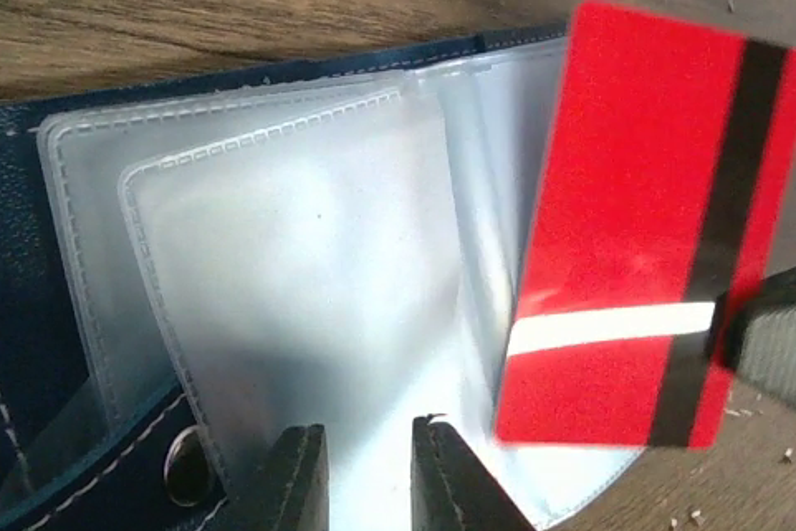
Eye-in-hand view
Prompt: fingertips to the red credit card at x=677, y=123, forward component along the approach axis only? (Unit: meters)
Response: 0.049 meters

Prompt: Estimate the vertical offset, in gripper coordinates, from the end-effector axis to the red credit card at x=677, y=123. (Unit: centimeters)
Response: 3.7 centimeters up

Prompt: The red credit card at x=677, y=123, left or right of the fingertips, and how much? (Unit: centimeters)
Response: 5.9 centimeters to the right

